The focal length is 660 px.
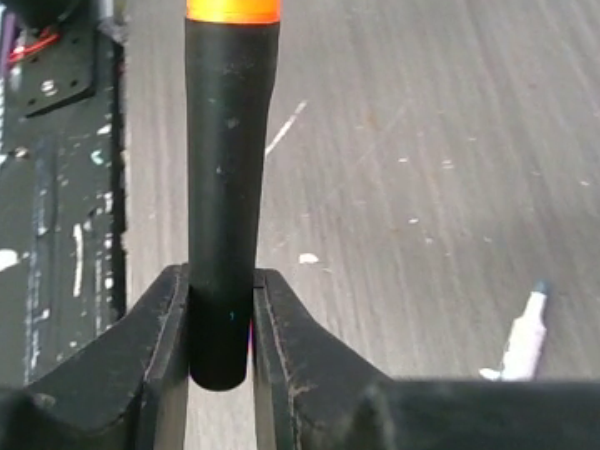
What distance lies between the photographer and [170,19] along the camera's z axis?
1.493 ft

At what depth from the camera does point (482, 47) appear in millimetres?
352

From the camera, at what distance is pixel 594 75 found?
0.32 metres

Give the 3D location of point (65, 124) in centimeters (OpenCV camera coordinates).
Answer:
(-16.9, -7.3, 45.7)

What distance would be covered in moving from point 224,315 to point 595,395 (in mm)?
96

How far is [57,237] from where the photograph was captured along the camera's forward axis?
42.1 centimetres

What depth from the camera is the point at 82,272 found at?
40.3cm

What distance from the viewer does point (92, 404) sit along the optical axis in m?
0.07

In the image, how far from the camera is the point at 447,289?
31.5cm

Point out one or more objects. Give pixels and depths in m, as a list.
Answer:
- black pen (224, 179): 0.115 m

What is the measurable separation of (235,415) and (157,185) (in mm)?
152

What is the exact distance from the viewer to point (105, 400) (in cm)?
7.2

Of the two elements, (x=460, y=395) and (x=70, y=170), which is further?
(x=70, y=170)

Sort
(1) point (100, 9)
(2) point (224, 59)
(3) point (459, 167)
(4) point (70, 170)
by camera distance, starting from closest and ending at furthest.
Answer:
1. (2) point (224, 59)
2. (3) point (459, 167)
3. (4) point (70, 170)
4. (1) point (100, 9)

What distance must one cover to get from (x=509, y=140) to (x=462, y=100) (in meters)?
0.03

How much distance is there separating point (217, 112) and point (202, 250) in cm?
2.7

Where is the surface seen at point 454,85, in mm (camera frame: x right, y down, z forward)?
(80, -73, 351)

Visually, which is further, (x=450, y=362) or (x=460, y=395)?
(x=450, y=362)
